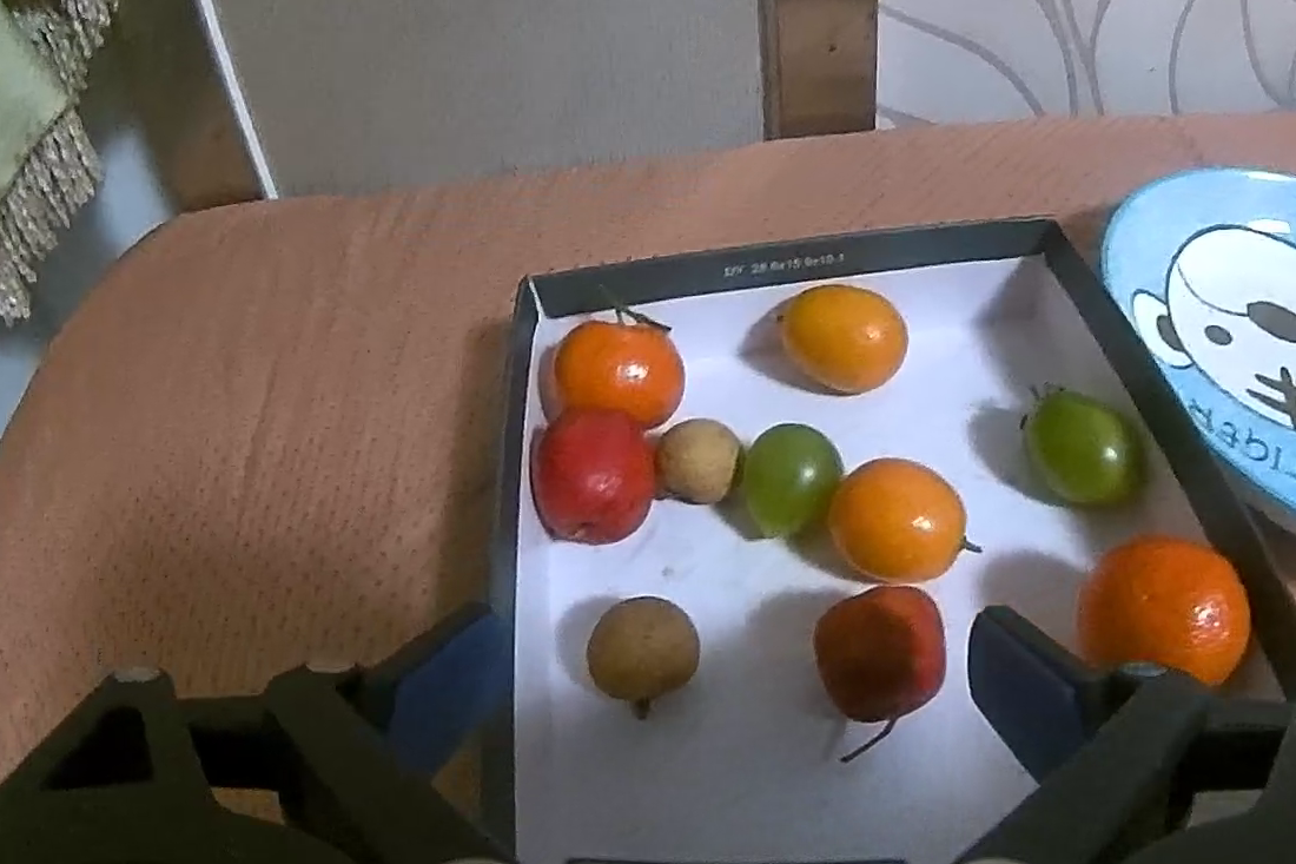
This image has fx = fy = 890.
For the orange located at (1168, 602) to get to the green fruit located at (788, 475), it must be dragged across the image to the left.
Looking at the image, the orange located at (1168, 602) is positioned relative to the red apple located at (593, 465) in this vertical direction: down.
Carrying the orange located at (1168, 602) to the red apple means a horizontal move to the left in the frame.
